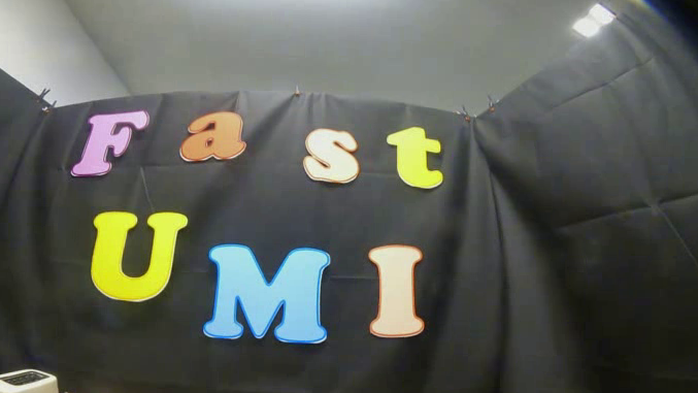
How far into the scene is the surface at (365, 86), counting from the camera?
A. 2557 mm
B. 1215 mm
A

Range to the surface at (411, 320)?
A. 924 mm
B. 1734 mm
A

What's the z-distance of the surface at (381, 305) from the camera?
A. 241 mm
B. 930 mm
C. 1828 mm
D. 473 mm
B

Report the depth value at the surface at (512, 323).
A. 1768 mm
B. 838 mm
C. 397 mm
D. 188 mm
B

depth check: the surface at (423, 162) beyond the surface at (508, 219)?
A. No
B. Yes
B

dist the surface at (512, 323) to the surface at (381, 305)?
A. 229 mm
B. 415 mm
C. 127 mm
B

Quick one: depth of the surface at (361, 313)?
A. 910 mm
B. 284 mm
C. 617 mm
D. 419 mm
A

